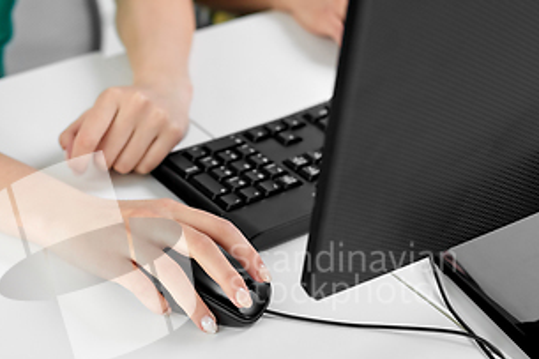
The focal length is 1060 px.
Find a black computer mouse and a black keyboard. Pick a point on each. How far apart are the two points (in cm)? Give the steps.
Black computer mouse: at (220, 296), depth ≈ 88.4 cm
Black keyboard: at (255, 175), depth ≈ 100.7 cm
Gap across the image ≈ 11.6 cm
Depth gap = 100.7 − 88.4 = 12.3 cm
Straight-line distance = √(gap across the image² + depth gap²) = √(11.6² + 12.3²) = 16.9 cm
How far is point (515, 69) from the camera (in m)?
0.768
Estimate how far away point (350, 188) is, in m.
0.747
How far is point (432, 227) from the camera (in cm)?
80.6
